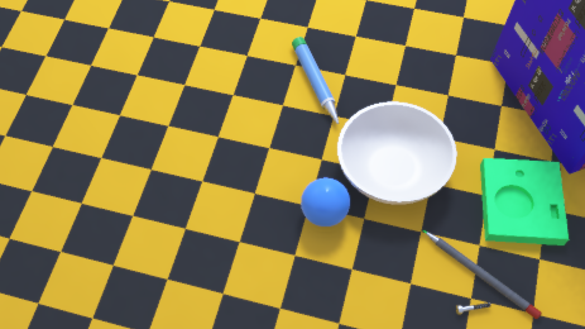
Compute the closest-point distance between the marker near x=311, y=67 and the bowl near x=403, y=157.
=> Approx. 2.1 cm.
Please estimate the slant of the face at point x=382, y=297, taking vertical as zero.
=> Approx. 90°.
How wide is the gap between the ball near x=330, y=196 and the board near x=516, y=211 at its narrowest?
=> Approx. 12.0 cm.
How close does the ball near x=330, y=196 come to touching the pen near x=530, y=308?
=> Approx. 6.8 cm.
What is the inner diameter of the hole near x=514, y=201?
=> Approx. 3.3 cm.
